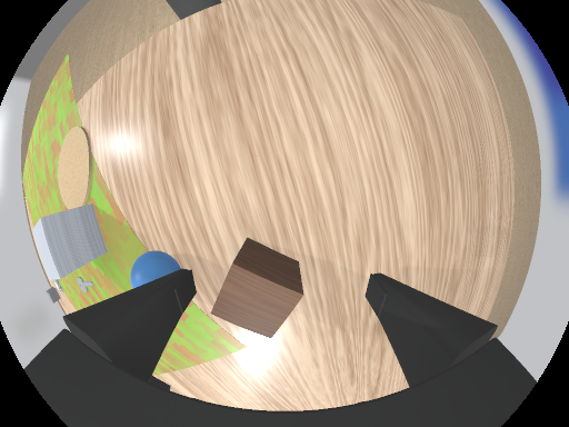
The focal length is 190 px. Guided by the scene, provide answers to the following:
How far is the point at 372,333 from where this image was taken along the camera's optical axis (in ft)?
0.49

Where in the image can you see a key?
[83,284]

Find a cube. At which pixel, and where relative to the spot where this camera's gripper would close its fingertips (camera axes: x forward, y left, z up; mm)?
(259, 289), offset (-14, 11, 5)

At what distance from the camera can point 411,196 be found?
0.398 ft

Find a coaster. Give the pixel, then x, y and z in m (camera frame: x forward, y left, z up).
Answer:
[80, 168], at (0.111, 0.215, 0.047)

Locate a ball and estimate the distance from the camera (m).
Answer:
(152, 267), 0.099 m

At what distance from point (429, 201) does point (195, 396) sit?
0.43m

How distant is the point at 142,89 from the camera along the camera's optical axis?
103mm

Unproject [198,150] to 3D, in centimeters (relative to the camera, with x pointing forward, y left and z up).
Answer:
(11.6, 5.9, 4.3)

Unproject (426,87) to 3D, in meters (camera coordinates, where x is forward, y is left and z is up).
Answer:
(0.102, -0.119, 0.106)

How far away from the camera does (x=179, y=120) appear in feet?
0.36

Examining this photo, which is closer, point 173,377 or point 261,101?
point 261,101

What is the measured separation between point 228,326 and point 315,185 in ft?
0.47

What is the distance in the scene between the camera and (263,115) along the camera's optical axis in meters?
0.11

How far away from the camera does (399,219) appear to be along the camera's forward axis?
0.411 feet

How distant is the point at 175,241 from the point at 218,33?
0.17m

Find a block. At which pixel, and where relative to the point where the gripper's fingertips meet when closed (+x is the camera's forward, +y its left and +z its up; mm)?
(80, 238), offset (-5, 188, 21)

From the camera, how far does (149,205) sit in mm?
124

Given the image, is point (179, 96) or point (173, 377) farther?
point (173, 377)

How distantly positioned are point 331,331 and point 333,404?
0.21 metres

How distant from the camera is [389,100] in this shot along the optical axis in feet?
0.35

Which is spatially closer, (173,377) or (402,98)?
(402,98)
